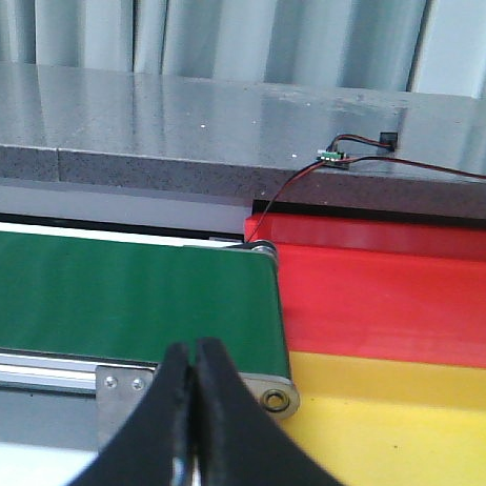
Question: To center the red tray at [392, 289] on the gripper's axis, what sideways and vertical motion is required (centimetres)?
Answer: 19.6 cm to the right / 15.6 cm down

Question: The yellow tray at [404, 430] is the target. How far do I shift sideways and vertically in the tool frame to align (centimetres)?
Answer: 13.9 cm to the right / 17.0 cm down

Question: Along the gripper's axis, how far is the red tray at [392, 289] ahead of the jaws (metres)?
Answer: Around 0.369 m

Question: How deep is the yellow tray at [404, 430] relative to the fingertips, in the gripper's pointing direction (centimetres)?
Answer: Around 18.5 cm

